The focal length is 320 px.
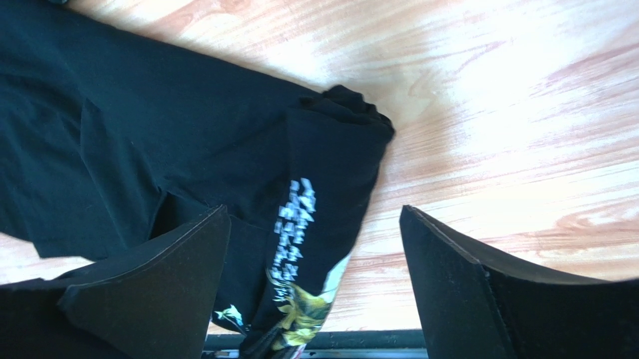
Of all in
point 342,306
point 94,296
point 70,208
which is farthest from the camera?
point 70,208

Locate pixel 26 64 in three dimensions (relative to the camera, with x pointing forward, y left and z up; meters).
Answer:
(0.263, 0.239, 0.095)

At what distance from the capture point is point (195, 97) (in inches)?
8.79

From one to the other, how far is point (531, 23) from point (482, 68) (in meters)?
0.029

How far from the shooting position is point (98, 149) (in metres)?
0.267

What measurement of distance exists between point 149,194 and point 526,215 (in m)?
0.279

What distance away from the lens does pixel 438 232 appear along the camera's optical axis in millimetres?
106

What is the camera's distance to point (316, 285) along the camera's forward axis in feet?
0.669

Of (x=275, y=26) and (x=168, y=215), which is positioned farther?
(x=168, y=215)

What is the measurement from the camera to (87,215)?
1.023 ft

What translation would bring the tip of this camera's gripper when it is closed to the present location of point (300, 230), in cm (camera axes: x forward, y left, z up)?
(4.5, 0.8, -1.4)

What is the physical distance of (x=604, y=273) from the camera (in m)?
0.194

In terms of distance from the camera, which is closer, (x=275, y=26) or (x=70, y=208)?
(x=275, y=26)

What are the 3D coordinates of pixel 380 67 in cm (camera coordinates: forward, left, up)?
(19.2, -3.9, 6.6)

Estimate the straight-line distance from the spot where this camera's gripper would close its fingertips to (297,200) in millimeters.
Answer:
41

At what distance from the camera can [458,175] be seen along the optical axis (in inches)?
7.87

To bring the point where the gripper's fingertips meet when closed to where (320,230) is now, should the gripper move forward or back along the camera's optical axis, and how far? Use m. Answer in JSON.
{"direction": "forward", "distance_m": 0.044}

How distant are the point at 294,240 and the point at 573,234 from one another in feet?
0.552

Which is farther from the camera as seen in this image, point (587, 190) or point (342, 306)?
point (342, 306)

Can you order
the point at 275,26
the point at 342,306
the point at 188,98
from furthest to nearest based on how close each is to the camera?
the point at 342,306 > the point at 188,98 > the point at 275,26

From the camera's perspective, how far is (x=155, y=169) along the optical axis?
0.848 ft

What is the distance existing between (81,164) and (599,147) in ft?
1.266

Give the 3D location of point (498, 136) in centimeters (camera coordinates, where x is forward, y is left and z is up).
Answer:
(18.6, -10.7, 2.4)

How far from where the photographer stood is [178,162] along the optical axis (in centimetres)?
25.0

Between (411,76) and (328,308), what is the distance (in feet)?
0.518

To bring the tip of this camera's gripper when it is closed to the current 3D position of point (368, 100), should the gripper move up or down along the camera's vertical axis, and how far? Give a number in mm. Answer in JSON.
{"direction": "up", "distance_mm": 65}

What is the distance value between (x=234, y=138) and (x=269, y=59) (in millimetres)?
60
